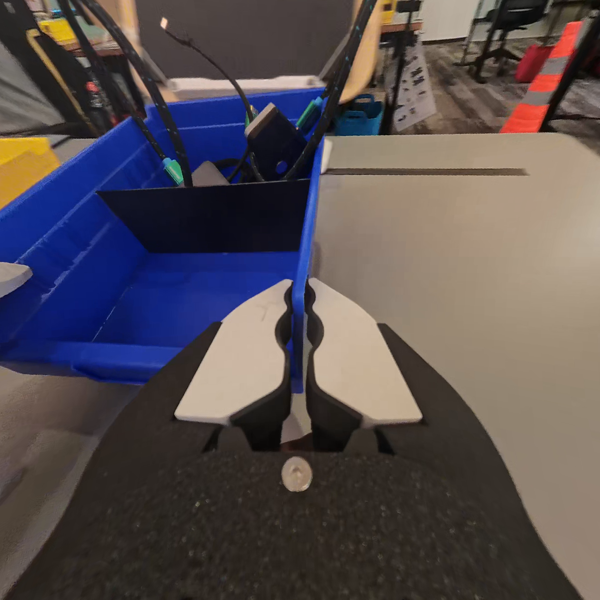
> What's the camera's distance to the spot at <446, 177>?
It's roughly 411 mm from the lens.
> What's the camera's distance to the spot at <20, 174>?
It's roughly 302 mm from the lens.
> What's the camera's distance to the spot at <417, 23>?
It's roughly 1496 mm from the lens.
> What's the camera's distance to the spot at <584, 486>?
It's roughly 160 mm from the lens.
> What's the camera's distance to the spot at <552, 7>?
It's roughly 3304 mm from the lens.
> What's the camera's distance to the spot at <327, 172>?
It's roughly 446 mm from the lens.
